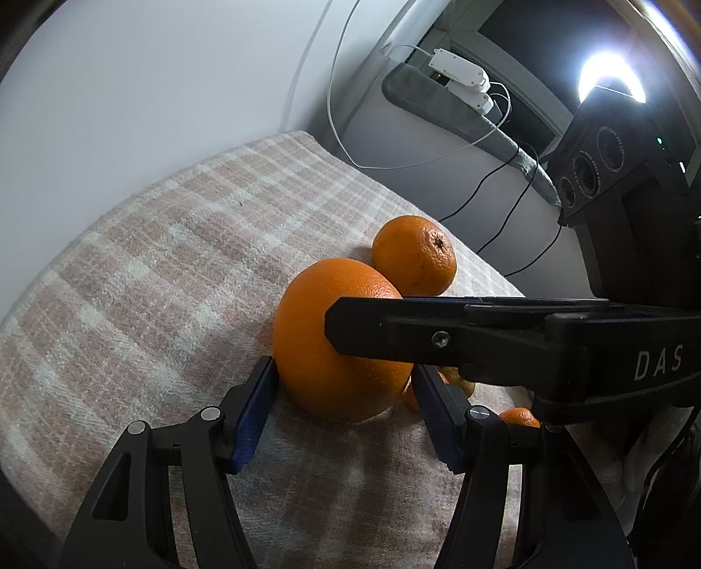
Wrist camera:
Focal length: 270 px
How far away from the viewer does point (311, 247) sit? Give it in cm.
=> ~19.8 cm
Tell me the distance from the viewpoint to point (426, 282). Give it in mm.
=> ~194 mm
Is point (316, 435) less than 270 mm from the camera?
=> yes
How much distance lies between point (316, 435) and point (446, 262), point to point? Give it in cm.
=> ~15.1 cm
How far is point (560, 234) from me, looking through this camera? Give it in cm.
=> ~43.1 cm
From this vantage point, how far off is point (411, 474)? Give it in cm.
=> ~11.9 cm
